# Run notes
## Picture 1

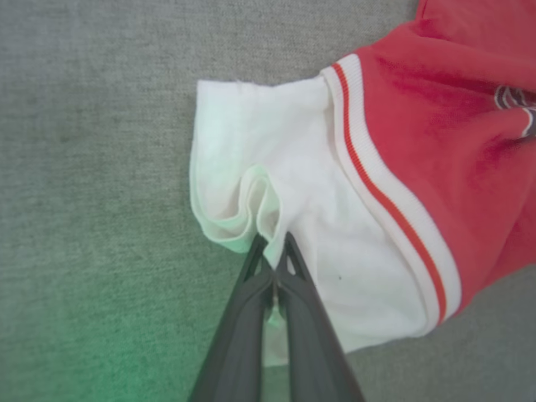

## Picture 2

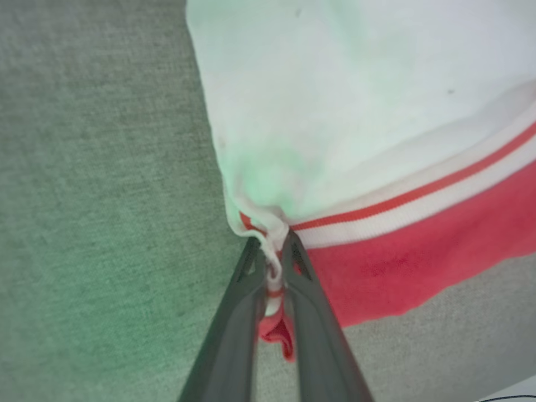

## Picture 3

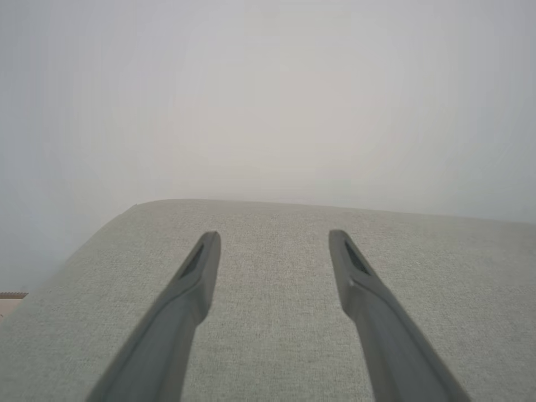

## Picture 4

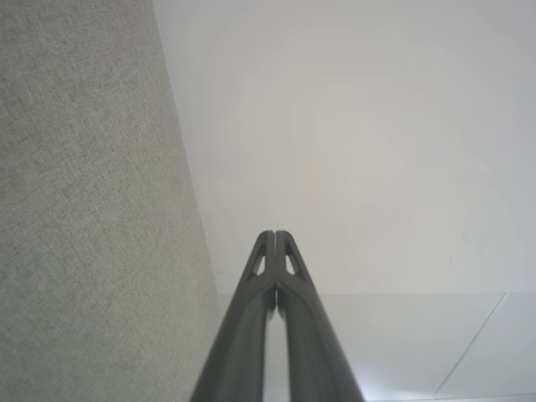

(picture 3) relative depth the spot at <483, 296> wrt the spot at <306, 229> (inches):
-4
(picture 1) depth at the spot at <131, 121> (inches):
4
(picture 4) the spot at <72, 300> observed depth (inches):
7
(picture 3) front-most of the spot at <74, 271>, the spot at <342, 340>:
spot at <342, 340>
